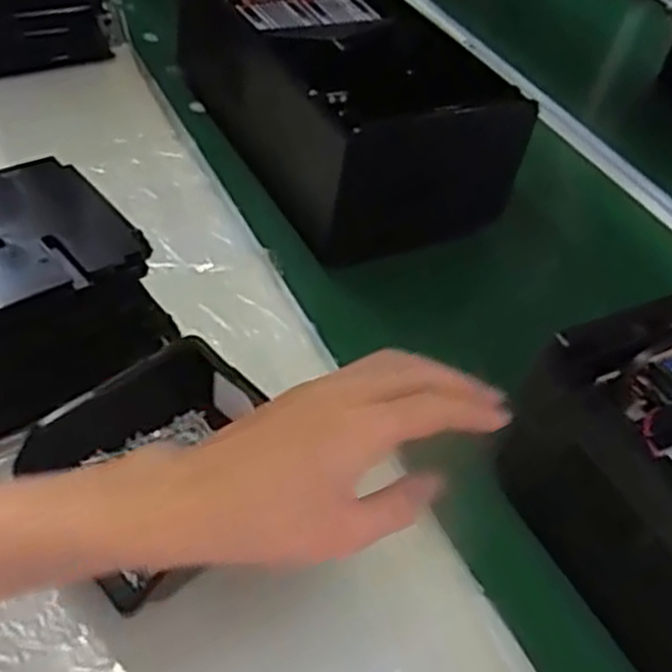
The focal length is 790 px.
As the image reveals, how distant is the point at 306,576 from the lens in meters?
0.463

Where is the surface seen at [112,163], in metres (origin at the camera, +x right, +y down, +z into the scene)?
(-0.205, -0.159, 0.716)

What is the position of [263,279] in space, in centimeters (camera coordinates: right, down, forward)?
(-5.9, -4.7, 64.4)

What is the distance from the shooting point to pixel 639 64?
4.346 feet

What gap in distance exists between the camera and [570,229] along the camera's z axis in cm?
109.0

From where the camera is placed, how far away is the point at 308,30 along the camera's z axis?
2.433 feet

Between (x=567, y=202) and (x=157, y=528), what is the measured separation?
0.874 m

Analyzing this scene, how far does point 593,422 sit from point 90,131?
1.738 ft

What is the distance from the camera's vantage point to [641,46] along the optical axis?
51.52 inches

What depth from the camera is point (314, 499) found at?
336 millimetres

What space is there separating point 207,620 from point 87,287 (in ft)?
0.681

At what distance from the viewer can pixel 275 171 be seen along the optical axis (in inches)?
27.17

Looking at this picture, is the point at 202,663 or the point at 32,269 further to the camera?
the point at 32,269

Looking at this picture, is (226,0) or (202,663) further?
(226,0)

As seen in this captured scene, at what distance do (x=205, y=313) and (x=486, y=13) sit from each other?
982 mm

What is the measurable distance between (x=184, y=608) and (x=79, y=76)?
597 millimetres

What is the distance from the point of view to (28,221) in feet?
1.682

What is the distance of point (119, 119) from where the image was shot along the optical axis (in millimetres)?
768

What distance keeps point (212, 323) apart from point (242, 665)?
255 millimetres

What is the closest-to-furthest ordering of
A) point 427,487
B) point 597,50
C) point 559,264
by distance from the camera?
point 427,487, point 559,264, point 597,50

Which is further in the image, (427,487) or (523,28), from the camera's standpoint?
(523,28)

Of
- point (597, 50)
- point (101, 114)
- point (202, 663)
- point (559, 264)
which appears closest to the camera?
point (202, 663)

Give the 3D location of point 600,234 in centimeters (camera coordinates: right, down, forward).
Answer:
(36.4, -14.1, 109.0)
